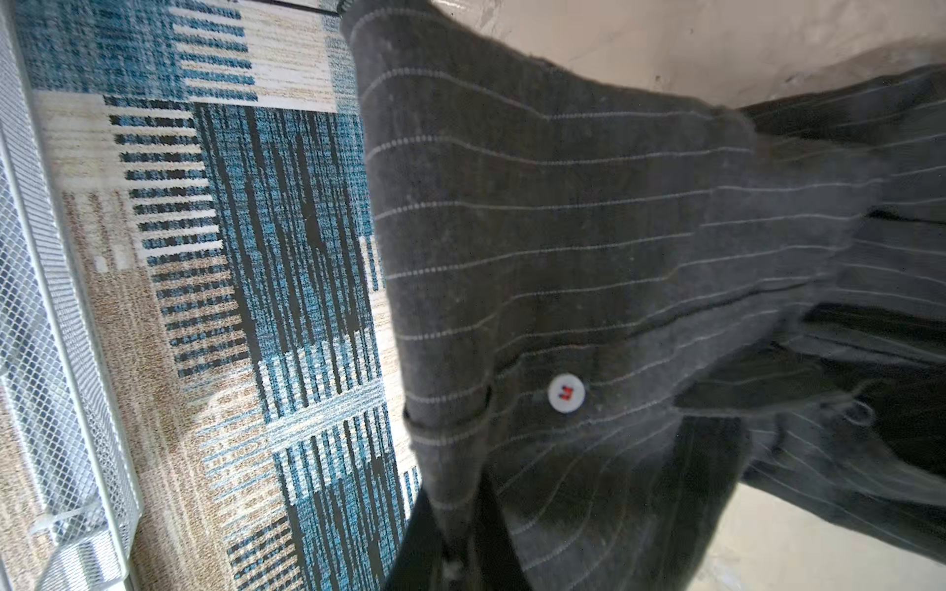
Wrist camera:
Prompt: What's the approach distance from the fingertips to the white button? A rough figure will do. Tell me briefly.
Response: 16mm more.

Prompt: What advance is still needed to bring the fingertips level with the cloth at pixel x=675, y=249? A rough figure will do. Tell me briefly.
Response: 36mm ahead.

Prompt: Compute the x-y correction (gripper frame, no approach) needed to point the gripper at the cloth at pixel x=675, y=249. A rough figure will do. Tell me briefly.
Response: It's 71mm right and 51mm up.

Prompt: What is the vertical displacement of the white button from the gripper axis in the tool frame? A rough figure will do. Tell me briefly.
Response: That's 16mm up, gripper frame.

